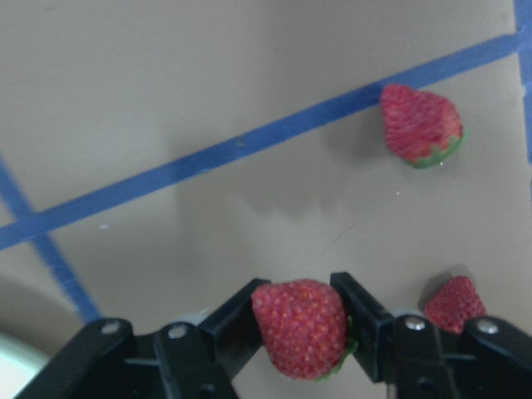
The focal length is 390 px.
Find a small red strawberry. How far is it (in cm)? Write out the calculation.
Position in the image: (424, 129)
Endpoints: (419, 91), (428, 167)
Size in the image = sqrt((428 - 419)^2 + (167 - 91)^2) = 77 px
Real size: about 3.1 cm
Depth = focal length * real size / size in the image = 390 * 3.1 / 77 = 15.7 cm
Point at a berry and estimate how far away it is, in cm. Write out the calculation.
Position in the image: (300, 313)
Endpoints: (290, 282), (320, 375)
Size in the image = sqrt((320 - 290)^2 + (375 - 282)^2) = 98 px
Real size: about 3.1 cm
Depth = focal length * real size / size in the image = 390 * 3.1 / 98 = 12.3 cm
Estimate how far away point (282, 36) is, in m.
0.156
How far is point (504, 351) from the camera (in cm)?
9.5
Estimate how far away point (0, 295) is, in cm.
17.3
